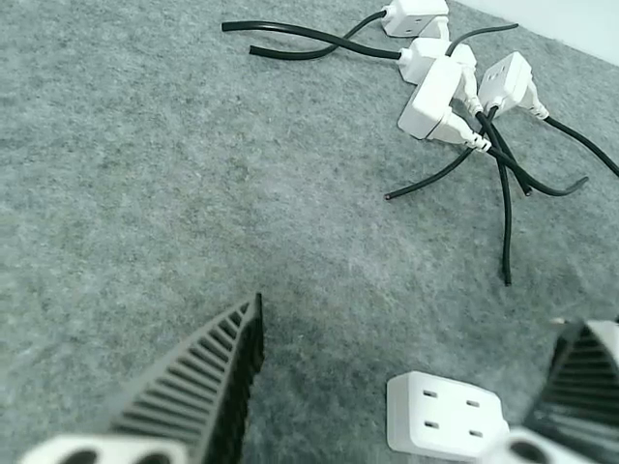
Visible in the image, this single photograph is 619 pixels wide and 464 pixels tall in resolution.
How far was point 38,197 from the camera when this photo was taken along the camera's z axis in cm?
17.8

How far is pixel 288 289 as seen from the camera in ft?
0.657

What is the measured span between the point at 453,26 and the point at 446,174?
0.190 metres

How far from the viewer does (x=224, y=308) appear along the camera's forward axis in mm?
184

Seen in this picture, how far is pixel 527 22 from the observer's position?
1.480 ft

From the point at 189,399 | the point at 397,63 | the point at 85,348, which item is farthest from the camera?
the point at 397,63

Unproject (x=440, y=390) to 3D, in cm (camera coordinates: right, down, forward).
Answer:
(5.6, 6.6, 18.3)

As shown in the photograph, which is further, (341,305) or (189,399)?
(341,305)

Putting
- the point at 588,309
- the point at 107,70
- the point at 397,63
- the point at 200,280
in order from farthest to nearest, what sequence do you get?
1. the point at 397,63
2. the point at 588,309
3. the point at 107,70
4. the point at 200,280

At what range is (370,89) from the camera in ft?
0.992

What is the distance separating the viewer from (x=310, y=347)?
191 mm

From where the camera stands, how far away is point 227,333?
10.9 cm

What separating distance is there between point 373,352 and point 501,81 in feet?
0.755

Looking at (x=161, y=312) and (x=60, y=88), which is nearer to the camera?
(x=161, y=312)

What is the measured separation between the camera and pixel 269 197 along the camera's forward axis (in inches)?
8.76

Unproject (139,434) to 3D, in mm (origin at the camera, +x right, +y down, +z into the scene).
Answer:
(-30, 36, 77)

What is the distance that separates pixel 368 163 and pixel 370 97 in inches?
2.41

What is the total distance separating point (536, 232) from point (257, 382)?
216 millimetres

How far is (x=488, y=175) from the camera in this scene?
303 millimetres

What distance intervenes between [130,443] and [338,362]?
127mm

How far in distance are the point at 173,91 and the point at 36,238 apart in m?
0.106

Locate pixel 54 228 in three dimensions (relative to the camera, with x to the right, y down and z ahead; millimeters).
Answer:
(-101, -2, 175)

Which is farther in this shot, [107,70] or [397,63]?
[397,63]
